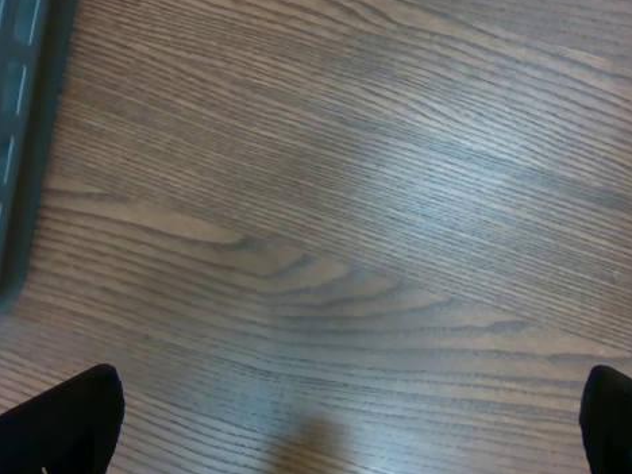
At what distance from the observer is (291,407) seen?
0.919 ft

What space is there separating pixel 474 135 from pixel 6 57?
9.91 inches

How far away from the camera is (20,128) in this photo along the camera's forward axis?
0.252 m

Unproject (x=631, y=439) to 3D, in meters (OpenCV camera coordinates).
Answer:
(0.054, 0.035, 0.071)

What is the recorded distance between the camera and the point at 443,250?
0.866 ft

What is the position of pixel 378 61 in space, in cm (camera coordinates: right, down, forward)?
(3.8, -10.5, 26.0)

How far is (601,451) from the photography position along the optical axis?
8.0 cm

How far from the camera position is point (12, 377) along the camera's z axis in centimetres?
29.7

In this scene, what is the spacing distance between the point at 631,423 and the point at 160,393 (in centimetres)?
27.4

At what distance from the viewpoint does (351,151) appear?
265mm

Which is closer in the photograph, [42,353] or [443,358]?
[443,358]

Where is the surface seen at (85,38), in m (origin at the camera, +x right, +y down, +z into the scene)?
(-0.140, -0.122, 0.276)

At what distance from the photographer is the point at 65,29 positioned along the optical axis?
10.72 inches

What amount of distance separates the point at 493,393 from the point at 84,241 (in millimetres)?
275

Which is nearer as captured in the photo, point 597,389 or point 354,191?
point 597,389

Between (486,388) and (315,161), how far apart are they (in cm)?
17.7

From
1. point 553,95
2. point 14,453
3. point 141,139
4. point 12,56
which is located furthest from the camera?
point 141,139

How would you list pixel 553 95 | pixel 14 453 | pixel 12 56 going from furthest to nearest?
pixel 553 95 > pixel 12 56 > pixel 14 453

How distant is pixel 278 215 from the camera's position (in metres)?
0.272

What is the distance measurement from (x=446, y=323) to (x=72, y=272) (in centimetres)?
23.8

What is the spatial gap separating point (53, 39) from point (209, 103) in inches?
3.78

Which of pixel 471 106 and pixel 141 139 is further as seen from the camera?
pixel 141 139

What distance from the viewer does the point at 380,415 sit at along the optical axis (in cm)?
27.5
